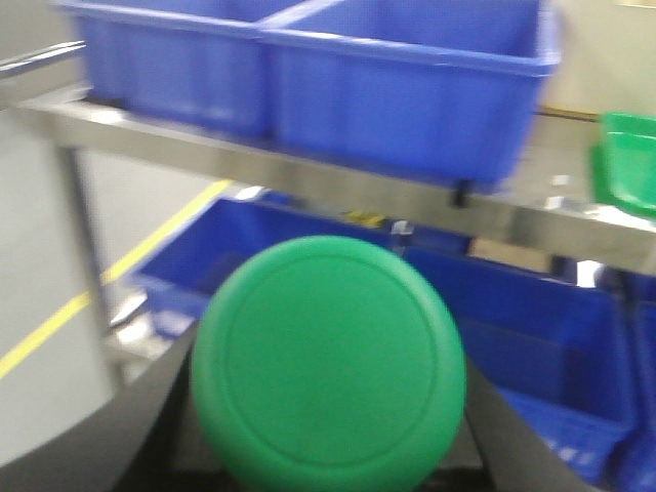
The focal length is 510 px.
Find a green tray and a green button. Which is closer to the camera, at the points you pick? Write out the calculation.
Green tray: pixel (627, 154), depth ≈ 75.3 cm
Green button: pixel (328, 364), depth ≈ 7.8 cm
Depths: 7.8 < 75.3
Closer: green button
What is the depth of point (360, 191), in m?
0.666
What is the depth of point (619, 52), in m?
0.834
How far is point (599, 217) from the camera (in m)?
0.579
